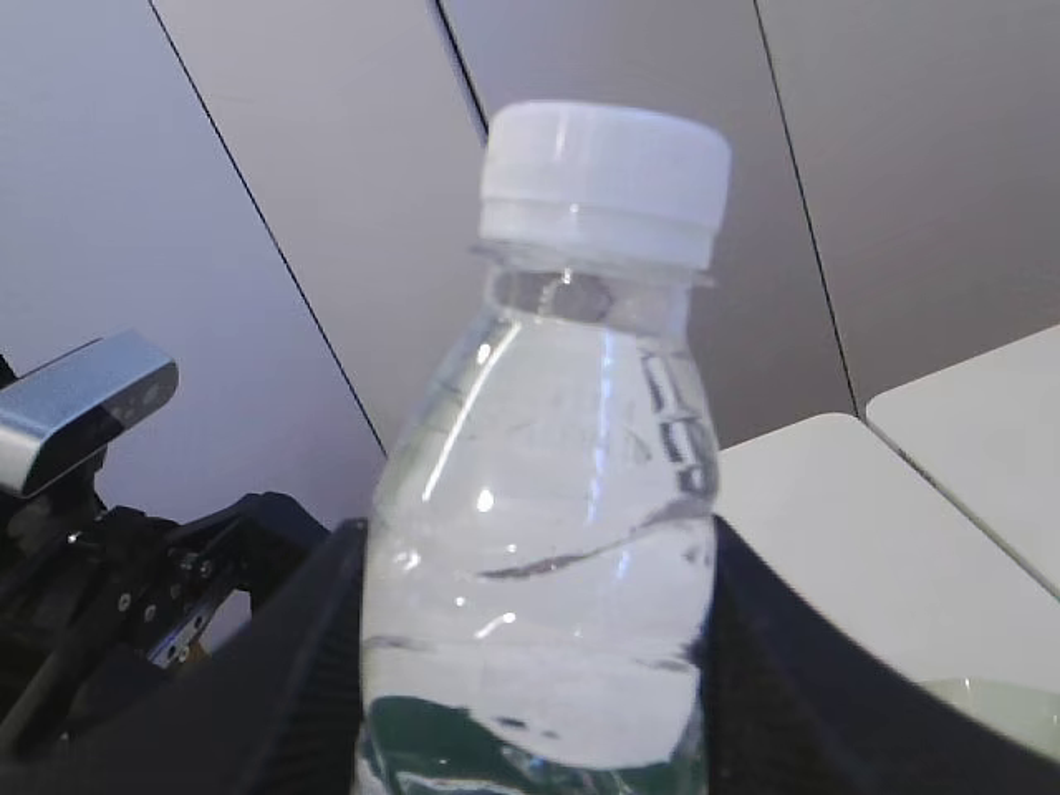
(1) When the bottle near x=539, y=578 is moved to the white cap near x=598, y=181, is the motion up or down in the image?
Solution: up
(2) Looking at the gripper camera image, is the white cap near x=598, y=181 narrower than 34 millimetres?
Solution: yes
